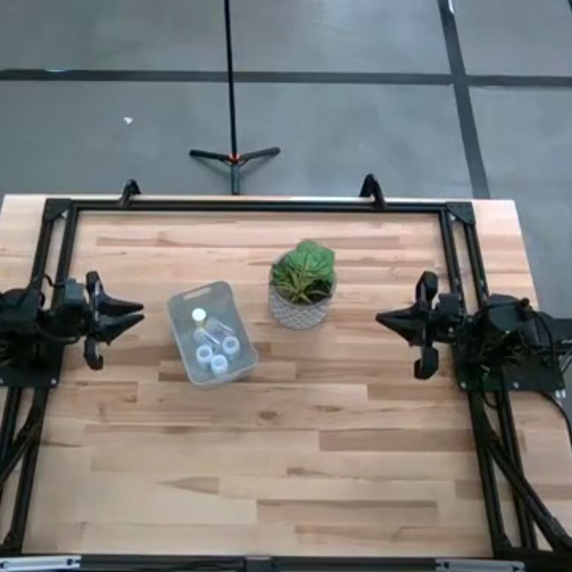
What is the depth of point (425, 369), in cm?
82.7
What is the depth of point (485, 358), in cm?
92.1
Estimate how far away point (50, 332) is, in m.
0.860
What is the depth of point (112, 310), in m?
0.913
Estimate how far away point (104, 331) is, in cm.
85.2
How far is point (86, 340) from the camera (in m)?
0.828
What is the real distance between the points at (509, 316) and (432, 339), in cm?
13.2
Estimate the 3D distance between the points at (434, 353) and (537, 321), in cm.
19.7
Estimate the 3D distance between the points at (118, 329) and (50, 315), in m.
0.116
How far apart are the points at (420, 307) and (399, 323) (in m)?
0.044
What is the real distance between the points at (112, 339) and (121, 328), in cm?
2.8
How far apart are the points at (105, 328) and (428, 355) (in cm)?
53.7
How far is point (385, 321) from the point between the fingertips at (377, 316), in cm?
1.6
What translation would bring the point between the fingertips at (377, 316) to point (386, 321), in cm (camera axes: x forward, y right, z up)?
-1.0, 1.4, -0.8
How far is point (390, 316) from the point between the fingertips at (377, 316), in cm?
2.2
